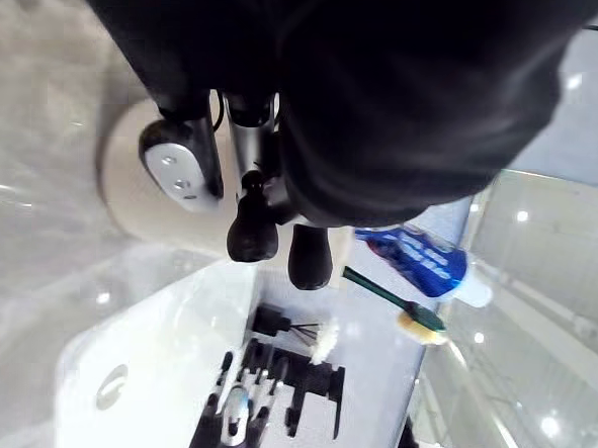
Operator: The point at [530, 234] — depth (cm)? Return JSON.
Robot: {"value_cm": 44.8}
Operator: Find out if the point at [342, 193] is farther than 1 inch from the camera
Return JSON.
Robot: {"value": true}
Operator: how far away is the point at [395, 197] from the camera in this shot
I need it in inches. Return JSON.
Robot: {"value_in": 2.4}
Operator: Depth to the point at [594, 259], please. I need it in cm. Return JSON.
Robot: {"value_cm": 43.5}
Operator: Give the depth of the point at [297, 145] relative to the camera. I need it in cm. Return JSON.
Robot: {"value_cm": 6.3}
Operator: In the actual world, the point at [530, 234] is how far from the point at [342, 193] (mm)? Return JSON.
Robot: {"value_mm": 508}
